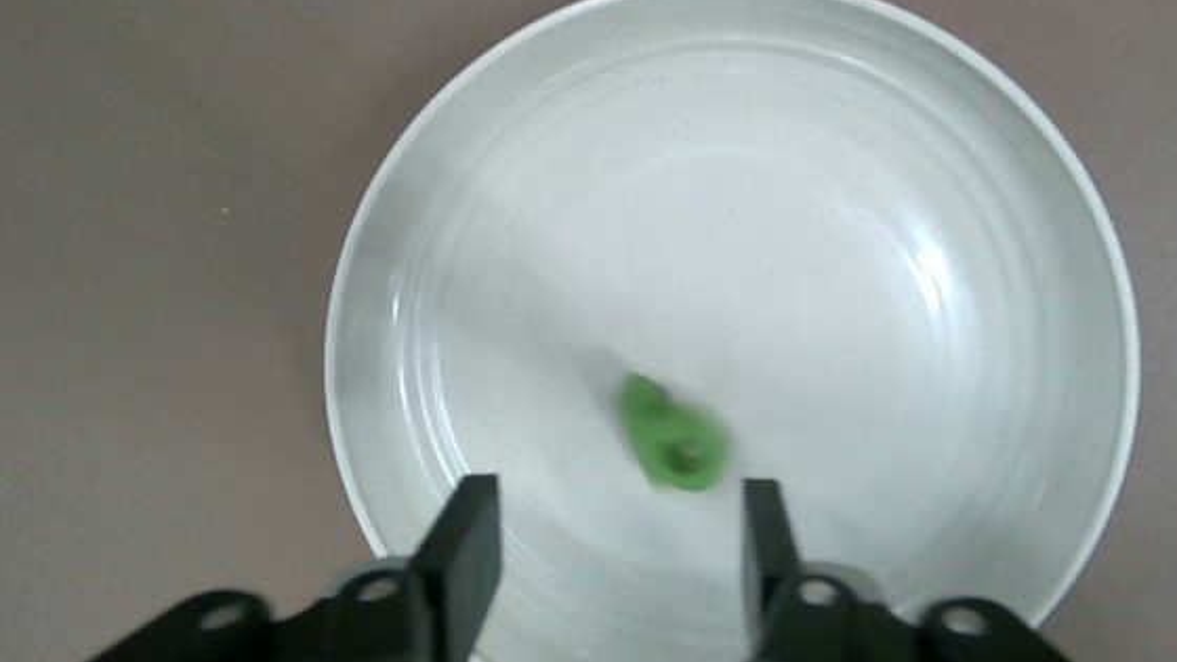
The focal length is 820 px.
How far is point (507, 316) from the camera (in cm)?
21.9
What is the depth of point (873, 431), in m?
0.219
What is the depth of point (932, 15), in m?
0.210
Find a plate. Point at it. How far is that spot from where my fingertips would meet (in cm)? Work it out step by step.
Where the fingertips would meet: pixel (624, 524), depth ~ 16.4 cm
Plate: pixel (763, 194), depth ~ 21.2 cm
Ahead = object depth - fingertip depth = 21.2 - 16.4 = 4.8 cm
Right of the fingertips ~ 3.3 cm
Down from the fingertips ~ -6.9 cm
Total distance = sqrt(ahead**2 + right**2 + down**2) = sqrt(4.8**2 + 3.3**2 + (-6.9)**2) = 9.0 cm
